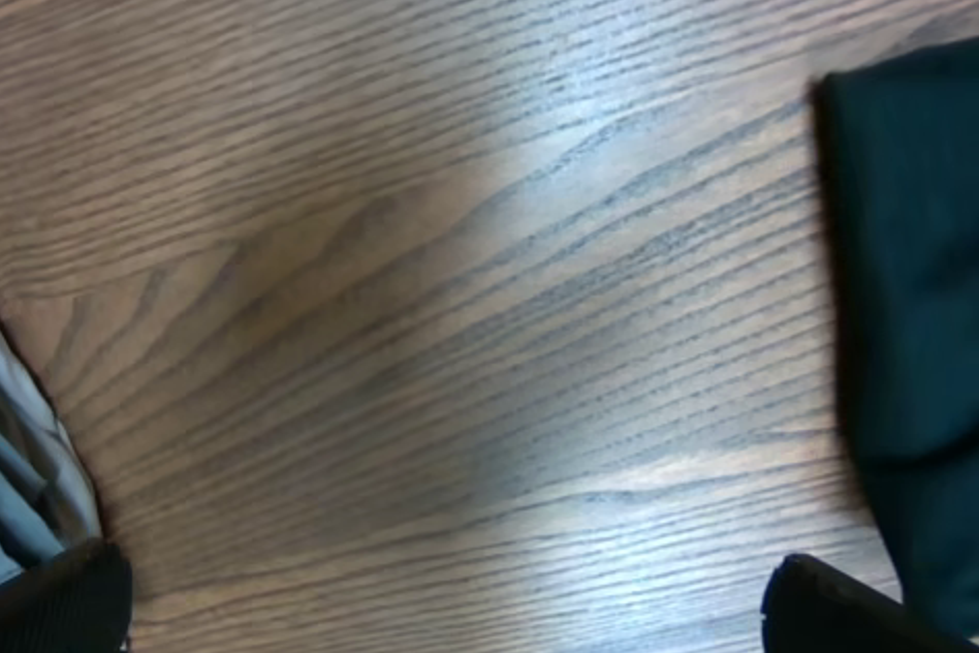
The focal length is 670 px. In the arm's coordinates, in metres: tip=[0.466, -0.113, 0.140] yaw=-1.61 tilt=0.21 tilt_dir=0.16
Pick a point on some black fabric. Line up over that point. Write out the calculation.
Black fabric: pixel (967, 129)
Where the gripper would land: (468, 335)
Error right in the image ≈ 0.153 m
Error up in the image ≈ 0.071 m
Image right, in the arm's axes = (cos(yaw), sin(yaw)) = (cos(-1.61), sin(-1.61)) = (-0.039, -0.999)
Image up, in the arm's axes = (-sin(yaw), cos(yaw)) = (0.999, -0.039)
Move = error right × image right + error up × image up = 0.153 × (-0.039, -0.999) + 0.071 × (0.999, -0.039) = (0.065, -0.156) m
Target = tip + move = (0.466, -0.113) + (0.065, -0.156) = (0.531, -0.269) m
Length of the move = √(0.065² + (-0.156)²) = 0.169 m
Already lined up (within 0.02 m)? 0.169 ≥ 0.02, so no
